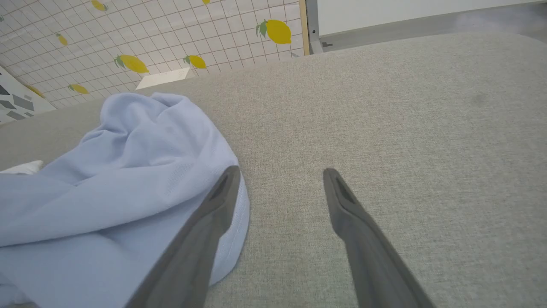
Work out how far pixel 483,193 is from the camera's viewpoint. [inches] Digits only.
5.7
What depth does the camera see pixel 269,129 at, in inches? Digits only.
8.7
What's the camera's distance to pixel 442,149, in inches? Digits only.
6.8
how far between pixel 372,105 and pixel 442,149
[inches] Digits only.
2.9
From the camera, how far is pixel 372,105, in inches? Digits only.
8.5
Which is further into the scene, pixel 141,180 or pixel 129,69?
pixel 129,69
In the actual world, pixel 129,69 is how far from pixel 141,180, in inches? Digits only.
36.4
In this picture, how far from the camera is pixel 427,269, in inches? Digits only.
4.9
